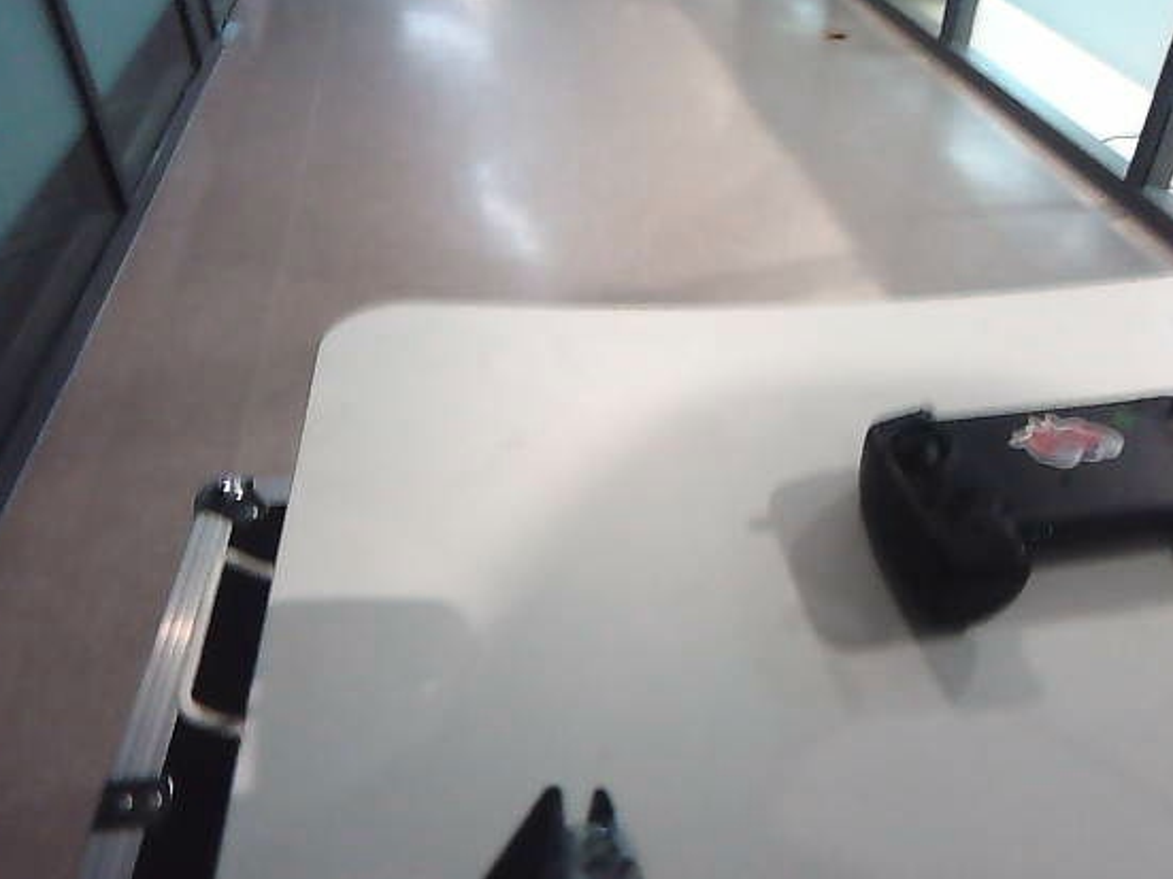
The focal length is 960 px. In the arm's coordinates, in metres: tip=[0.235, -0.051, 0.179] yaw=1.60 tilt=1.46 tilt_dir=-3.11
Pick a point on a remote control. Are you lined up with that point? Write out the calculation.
Remote control: at (1095, 488)
Going straight down, the gripper lands: below the image
Error right in the image ≈ 0.198 m
Error up in the image ≈ 0.288 m
Image right, in the arm's axes = (cos(yaw), sin(yaw)) = (cos(1.60), sin(1.60)) = (-0.029, 1.000)
Image up, in the arm's axes = (-sin(yaw), cos(yaw)) = (-1.000, -0.029)
Move = error right × image right + error up × image up = 0.198 × (-0.029, 1.000) + 0.288 × (-1.000, -0.029) = (-0.294, 0.190) m
Goal = tip + move = (0.235, -0.051) + (-0.294, 0.190) = (-0.059, 0.139) m
Length of the move = √((-0.294)² + 0.190²) = 0.350 m
Lined up (within 0.02 m)? 0.350 ≥ 0.02, so no
